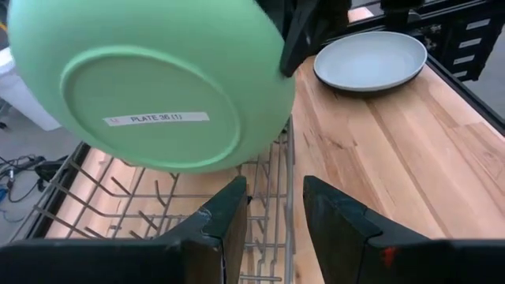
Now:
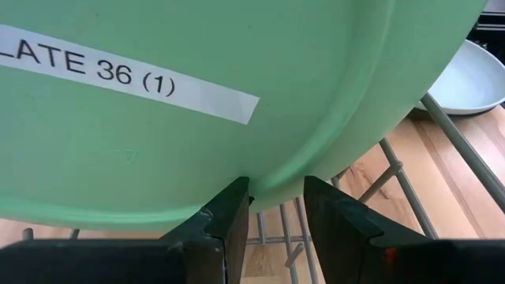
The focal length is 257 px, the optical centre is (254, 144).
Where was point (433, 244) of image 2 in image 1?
on the gripper
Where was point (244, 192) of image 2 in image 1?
on the gripper
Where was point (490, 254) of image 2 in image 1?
on the gripper
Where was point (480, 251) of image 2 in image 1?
on the gripper
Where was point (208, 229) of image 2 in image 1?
on the gripper
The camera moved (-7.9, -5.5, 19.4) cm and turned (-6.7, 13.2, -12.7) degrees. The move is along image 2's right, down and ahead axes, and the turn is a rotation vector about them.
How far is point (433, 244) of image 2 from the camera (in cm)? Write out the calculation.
Same point in image 1: it moves with the camera, so can't triangulate
Estimated depth ≈ 4.1 cm
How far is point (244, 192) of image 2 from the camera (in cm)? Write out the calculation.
Same point in image 1: it moves with the camera, so can't triangulate
Estimated depth ≈ 8.8 cm
